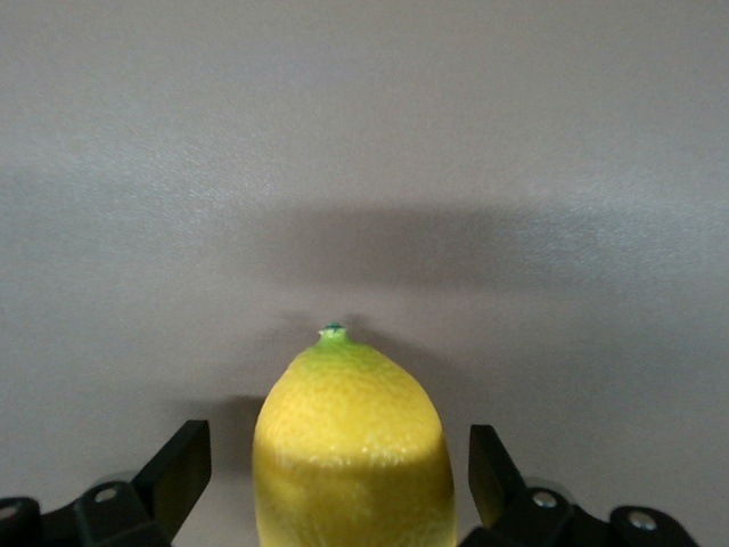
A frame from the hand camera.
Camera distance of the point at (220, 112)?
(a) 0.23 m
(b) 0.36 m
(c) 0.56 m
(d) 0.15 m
d

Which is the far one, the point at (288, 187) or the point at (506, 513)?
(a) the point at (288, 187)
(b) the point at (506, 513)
a

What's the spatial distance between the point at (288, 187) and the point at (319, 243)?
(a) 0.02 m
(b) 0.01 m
a

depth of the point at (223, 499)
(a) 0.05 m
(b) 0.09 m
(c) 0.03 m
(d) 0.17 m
d

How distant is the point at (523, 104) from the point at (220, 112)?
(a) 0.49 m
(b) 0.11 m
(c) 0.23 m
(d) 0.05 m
b

